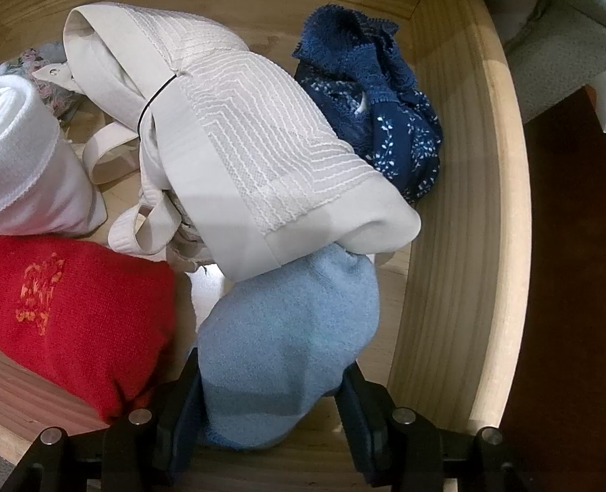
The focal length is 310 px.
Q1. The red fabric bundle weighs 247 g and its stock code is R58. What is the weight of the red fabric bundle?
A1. The red fabric bundle weighs 247 g.

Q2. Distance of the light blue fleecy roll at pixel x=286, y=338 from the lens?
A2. Around 88 millimetres.

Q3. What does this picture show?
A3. It shows a black gripper around one of several rolled or bunched fabric items in a light wooden container.

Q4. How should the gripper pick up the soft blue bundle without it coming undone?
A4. Squeeze it gently from both sides and lift it slowly straight up so it stays rolled.

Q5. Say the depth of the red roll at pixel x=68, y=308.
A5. About 102 millimetres.

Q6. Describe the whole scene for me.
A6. A black two-fingered gripper reaches into a pale wooden box or drawer holding several bundles of fabric. Its fingers are on either side of a light blue bundle, with a red one to the left and a cream one with straps above. There is also a white roll at the left edge, a navy patterned bundle at the upper right, and part of a floral one at the upper left.

